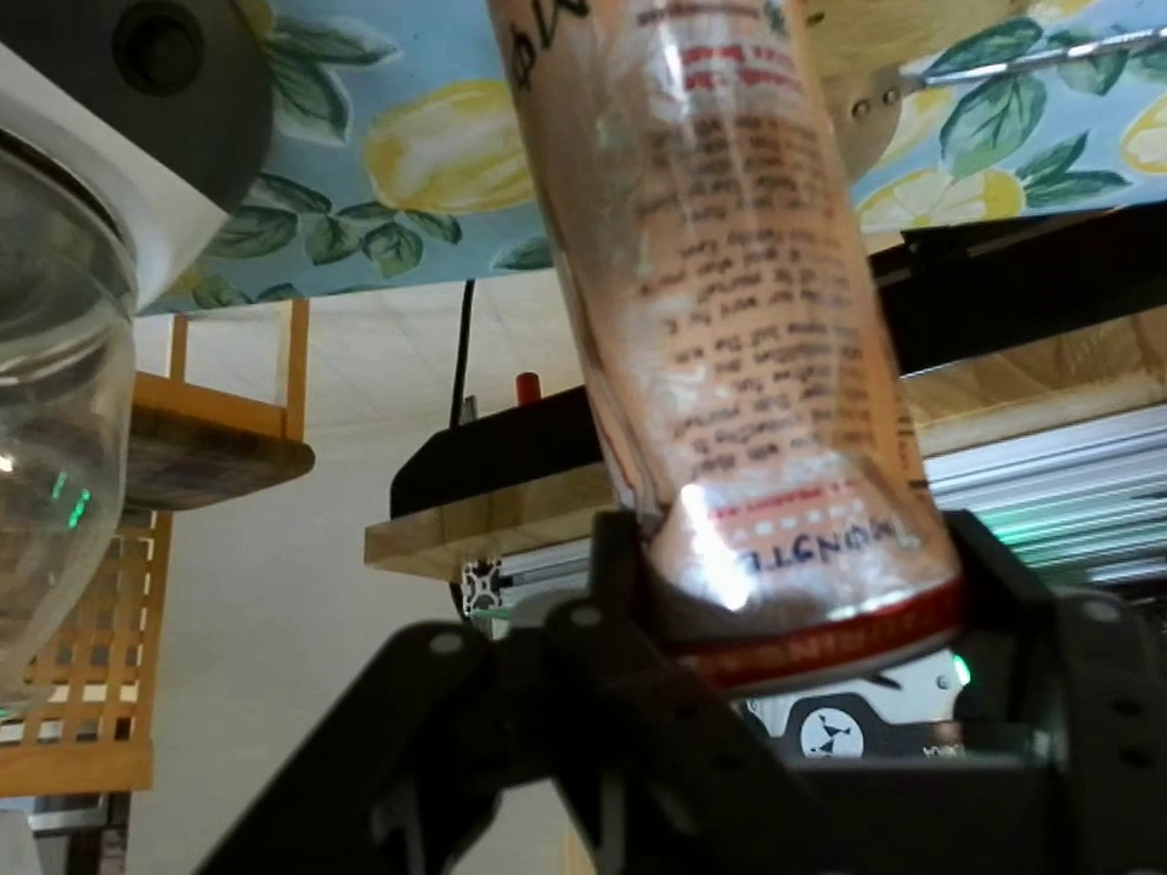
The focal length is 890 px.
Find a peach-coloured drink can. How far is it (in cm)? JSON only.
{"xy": [754, 423], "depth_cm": 13.8}
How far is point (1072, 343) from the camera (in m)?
0.430
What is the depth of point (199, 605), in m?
2.480
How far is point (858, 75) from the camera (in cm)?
29.4
